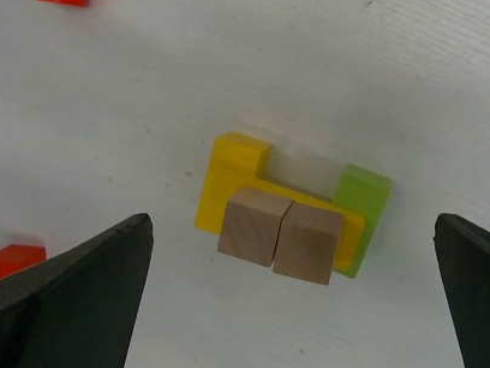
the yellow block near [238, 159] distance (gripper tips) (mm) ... 88
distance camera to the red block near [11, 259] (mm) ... 273
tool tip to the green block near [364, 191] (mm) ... 81
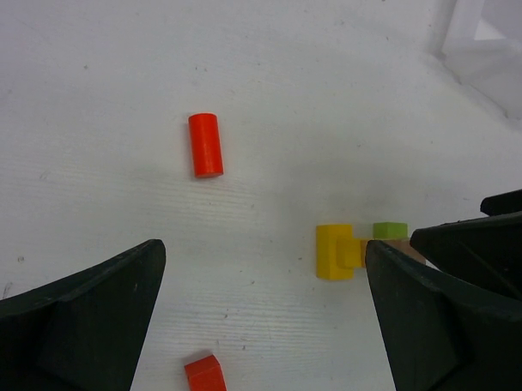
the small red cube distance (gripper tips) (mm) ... 154
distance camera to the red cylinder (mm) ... 271
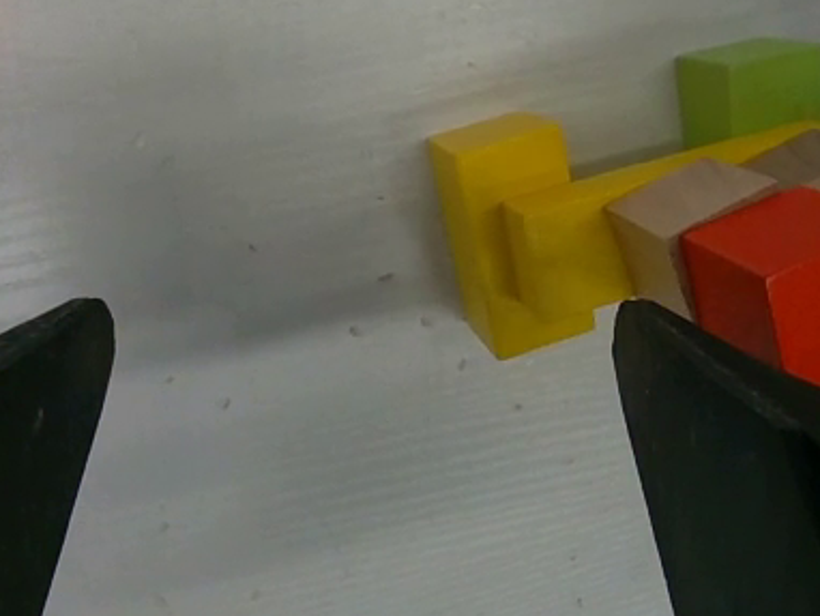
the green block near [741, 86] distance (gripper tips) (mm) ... 109
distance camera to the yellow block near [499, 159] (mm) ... 180
